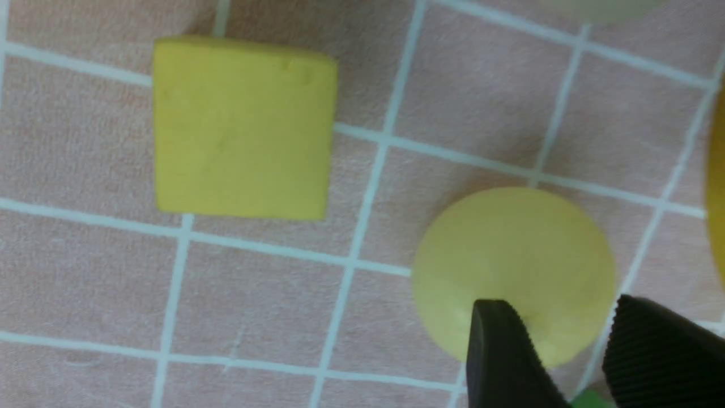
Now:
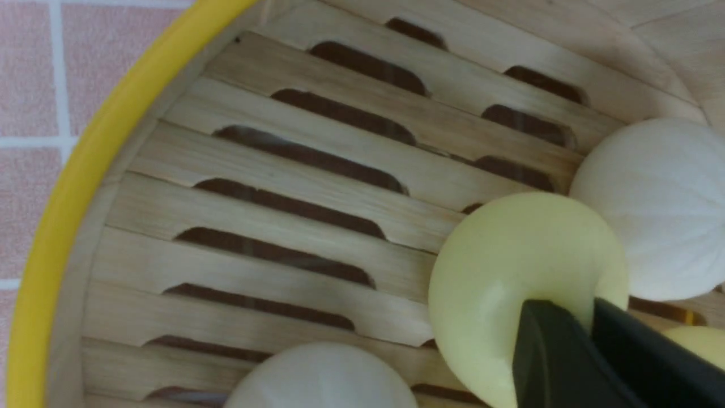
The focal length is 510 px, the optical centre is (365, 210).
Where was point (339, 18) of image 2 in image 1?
out of view
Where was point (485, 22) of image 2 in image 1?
out of view
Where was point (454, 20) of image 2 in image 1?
out of view
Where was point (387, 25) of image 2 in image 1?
out of view
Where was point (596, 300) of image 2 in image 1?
on the gripper
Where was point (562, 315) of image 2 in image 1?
on the gripper
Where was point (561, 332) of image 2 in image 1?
on the gripper
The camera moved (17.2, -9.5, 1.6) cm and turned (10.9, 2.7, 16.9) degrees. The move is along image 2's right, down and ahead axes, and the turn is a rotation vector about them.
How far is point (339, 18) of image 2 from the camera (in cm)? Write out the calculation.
Match in image 1: out of view, so can't triangulate
Depth ≈ 13.7 cm
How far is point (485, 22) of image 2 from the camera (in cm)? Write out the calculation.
Match in image 1: out of view, so can't triangulate
Depth ≈ 14.9 cm
